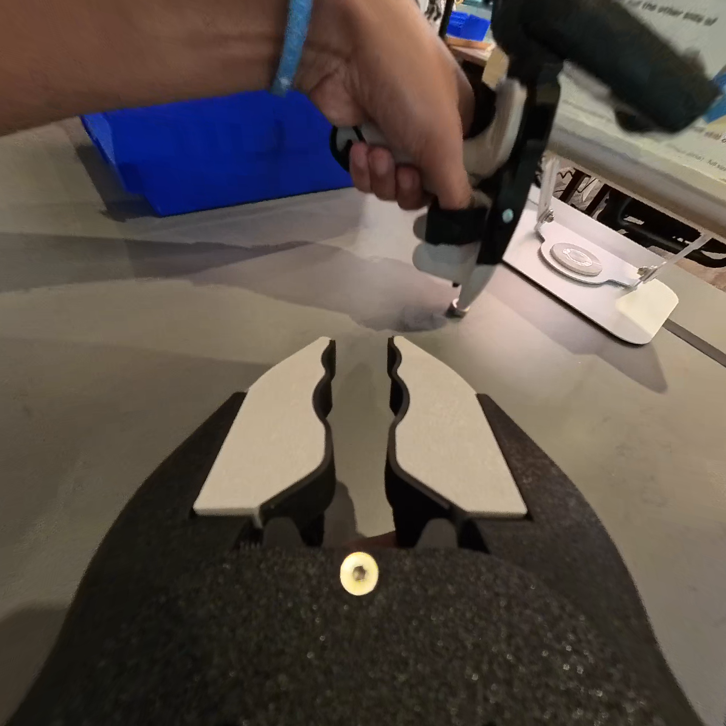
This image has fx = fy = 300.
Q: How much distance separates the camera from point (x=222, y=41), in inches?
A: 5.8 in
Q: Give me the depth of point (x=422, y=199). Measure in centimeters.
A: 21.5 cm
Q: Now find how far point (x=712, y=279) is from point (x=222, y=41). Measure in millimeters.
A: 3198 mm
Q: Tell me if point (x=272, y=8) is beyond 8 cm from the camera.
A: yes
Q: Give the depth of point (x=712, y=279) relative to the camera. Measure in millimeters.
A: 2110 mm
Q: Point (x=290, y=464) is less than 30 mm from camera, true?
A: no
